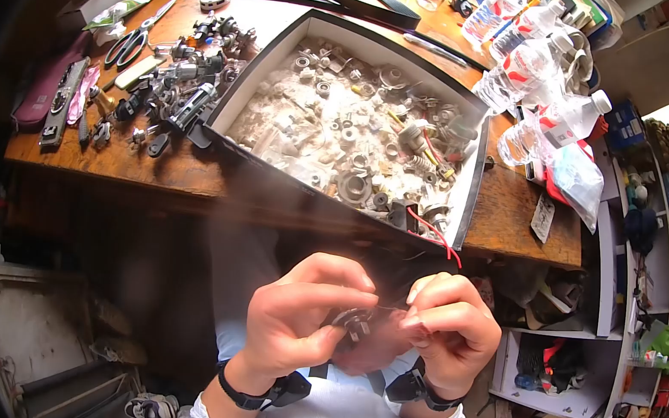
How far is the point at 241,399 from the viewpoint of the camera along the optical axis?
22.5cm

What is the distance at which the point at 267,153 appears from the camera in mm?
296

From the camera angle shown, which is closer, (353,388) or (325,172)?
(325,172)

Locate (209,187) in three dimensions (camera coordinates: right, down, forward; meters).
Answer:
(-0.148, -0.027, 0.287)

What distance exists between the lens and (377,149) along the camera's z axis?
0.336m

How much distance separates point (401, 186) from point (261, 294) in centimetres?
22.3

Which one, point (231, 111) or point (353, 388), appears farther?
point (353, 388)

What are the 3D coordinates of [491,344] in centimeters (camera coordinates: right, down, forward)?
(11.4, 10.0, 15.1)

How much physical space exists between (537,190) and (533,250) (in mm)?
127

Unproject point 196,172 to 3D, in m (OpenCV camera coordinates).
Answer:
(-0.168, -0.046, 0.287)

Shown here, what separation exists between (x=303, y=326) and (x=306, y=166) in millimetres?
174

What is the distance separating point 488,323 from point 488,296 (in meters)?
1.193

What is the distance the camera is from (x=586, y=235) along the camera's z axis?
0.860 metres

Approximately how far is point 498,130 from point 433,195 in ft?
0.777

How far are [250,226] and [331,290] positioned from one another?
15.70 inches

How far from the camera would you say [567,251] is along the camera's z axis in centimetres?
39.9

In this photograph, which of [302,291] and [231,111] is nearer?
[302,291]

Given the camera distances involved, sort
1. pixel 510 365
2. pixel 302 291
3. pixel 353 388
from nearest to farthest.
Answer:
pixel 302 291 → pixel 353 388 → pixel 510 365

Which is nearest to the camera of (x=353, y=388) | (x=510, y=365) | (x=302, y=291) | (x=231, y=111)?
(x=302, y=291)

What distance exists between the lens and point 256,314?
18.0cm

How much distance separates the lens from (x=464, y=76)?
1.390 ft

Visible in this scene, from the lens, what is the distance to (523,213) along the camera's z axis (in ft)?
1.251

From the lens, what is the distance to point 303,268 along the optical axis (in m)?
0.201
